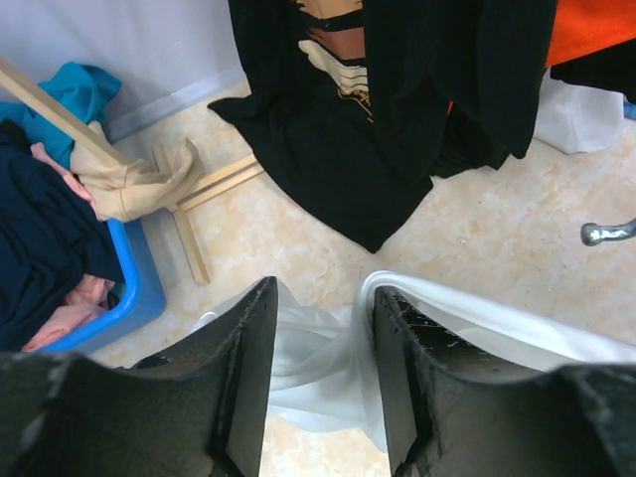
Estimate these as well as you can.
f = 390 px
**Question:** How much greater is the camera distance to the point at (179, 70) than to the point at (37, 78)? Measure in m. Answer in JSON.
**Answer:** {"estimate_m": 0.090}

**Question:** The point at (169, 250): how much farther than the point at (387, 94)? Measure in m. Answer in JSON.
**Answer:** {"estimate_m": 0.216}

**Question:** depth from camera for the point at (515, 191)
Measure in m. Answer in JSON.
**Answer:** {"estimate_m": 0.542}

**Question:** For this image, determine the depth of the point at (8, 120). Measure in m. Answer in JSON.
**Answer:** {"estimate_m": 0.538}

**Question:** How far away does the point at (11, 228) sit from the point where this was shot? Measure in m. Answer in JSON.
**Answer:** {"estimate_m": 0.506}

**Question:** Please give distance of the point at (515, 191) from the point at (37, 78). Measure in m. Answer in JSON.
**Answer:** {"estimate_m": 0.737}

